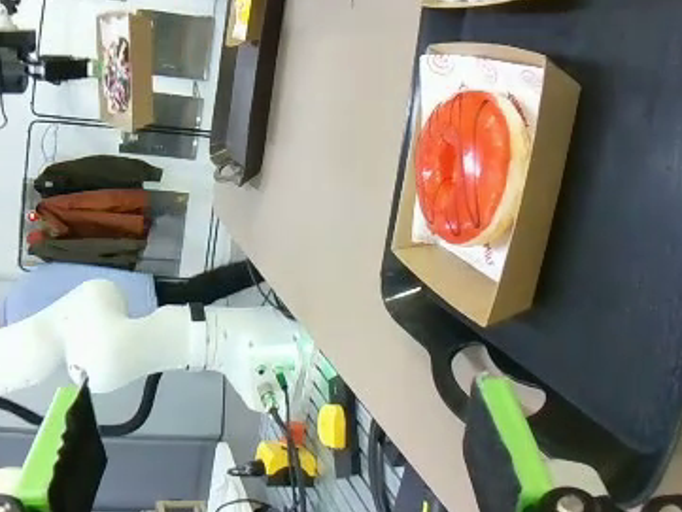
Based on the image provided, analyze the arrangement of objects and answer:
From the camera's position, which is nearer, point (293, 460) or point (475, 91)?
point (475, 91)

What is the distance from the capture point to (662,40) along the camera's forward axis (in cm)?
28.8

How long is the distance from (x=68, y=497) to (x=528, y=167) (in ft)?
0.945

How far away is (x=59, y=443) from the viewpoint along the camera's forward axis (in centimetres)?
10.9

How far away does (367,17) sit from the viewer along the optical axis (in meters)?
0.628

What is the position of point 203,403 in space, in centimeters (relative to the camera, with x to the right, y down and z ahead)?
(-98.4, 108.1, 482.9)

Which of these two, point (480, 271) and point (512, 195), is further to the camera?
point (480, 271)

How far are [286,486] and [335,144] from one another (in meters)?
0.626

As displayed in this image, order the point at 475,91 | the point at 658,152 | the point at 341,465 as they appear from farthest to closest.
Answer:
the point at 341,465, the point at 475,91, the point at 658,152

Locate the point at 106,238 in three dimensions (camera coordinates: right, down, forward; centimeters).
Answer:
(-147.3, -9.7, 414.0)

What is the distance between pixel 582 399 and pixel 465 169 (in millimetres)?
146

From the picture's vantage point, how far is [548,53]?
371 millimetres

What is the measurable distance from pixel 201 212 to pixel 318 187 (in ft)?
12.887

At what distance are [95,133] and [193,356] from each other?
3492 mm

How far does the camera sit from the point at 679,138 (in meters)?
0.282

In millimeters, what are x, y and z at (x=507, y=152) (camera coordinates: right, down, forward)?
(90, -55, 358)

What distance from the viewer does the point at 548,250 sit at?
0.369 m

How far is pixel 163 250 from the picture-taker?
452.2 centimetres

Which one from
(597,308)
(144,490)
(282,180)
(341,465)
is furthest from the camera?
(144,490)

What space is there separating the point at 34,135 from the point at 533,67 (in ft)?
14.178

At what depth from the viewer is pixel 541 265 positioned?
1.223 ft

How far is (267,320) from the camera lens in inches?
45.41

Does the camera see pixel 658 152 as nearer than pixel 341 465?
Yes
